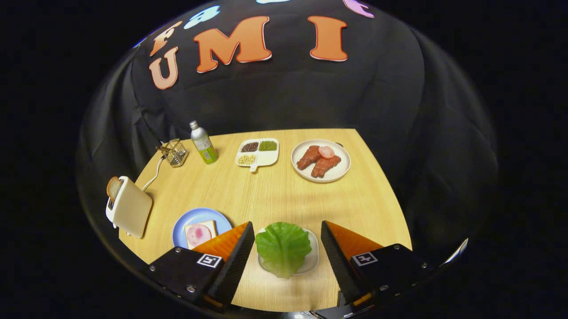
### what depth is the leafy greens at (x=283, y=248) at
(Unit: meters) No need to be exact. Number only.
0.25

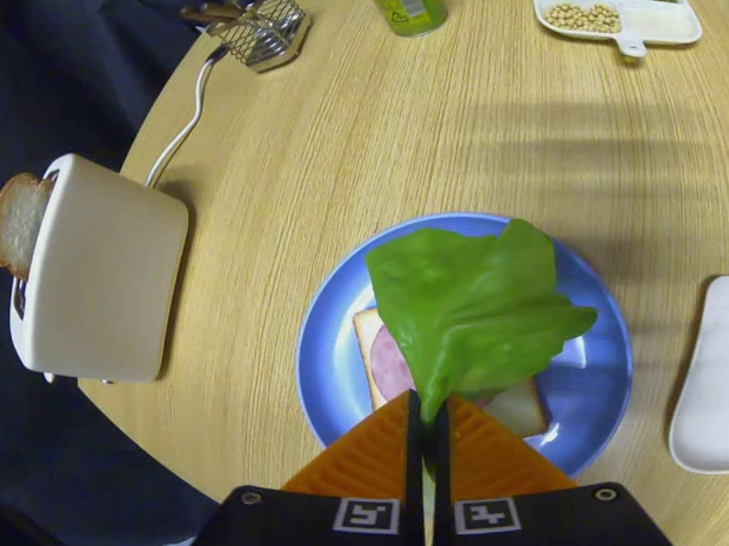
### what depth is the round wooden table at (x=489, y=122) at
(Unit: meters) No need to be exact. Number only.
0.27

